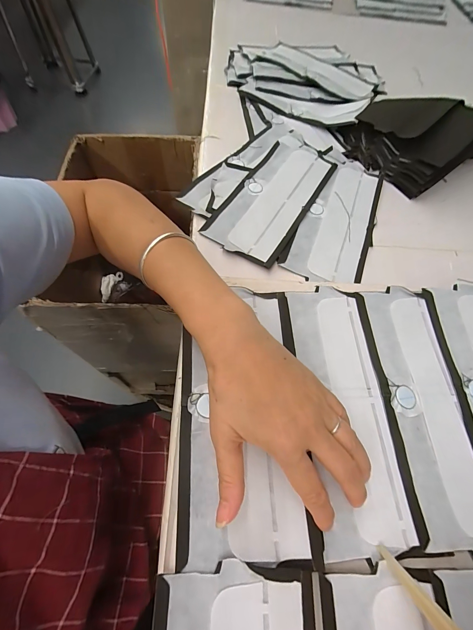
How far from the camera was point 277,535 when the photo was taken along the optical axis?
22.0cm

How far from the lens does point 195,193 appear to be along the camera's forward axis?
409 mm

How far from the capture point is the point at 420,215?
16.71 inches

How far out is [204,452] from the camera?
0.24 meters

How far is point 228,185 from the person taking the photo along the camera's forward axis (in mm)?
416

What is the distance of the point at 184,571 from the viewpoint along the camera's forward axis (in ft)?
0.67

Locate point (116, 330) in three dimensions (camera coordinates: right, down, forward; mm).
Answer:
(-185, 24, 437)

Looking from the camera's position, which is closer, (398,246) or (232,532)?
(232,532)

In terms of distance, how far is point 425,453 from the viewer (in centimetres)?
25.2

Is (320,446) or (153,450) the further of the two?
(153,450)

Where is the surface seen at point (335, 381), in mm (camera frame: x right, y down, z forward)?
(97, 65, 277)

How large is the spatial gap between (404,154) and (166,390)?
0.74 metres

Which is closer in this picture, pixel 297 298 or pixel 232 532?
pixel 232 532

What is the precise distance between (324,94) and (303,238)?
347 mm

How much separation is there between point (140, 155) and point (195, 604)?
2.126 ft

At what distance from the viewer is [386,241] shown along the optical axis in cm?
39.5

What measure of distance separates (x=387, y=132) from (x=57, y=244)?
0.47 m

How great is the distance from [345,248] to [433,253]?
127mm

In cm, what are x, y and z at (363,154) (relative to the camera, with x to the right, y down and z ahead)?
(20.7, -26.1, 46.0)

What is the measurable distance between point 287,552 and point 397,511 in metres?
0.10

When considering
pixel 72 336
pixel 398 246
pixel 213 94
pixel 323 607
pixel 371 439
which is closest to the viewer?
pixel 323 607

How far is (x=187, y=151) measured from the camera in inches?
21.54

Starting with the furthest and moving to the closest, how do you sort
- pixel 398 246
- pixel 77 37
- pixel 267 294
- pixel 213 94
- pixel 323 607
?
pixel 77 37 → pixel 213 94 → pixel 398 246 → pixel 267 294 → pixel 323 607
